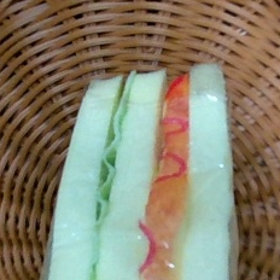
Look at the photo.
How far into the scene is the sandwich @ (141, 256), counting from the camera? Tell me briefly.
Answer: Somewhere near 4.8 inches.
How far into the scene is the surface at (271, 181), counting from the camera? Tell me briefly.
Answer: Somewhere near 7.7 inches.
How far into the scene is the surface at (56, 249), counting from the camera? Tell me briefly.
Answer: Somewhere near 5.1 inches.
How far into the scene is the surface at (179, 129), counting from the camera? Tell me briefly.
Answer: Somewhere near 5.8 inches.
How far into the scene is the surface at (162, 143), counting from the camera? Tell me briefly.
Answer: Somewhere near 5.7 inches.
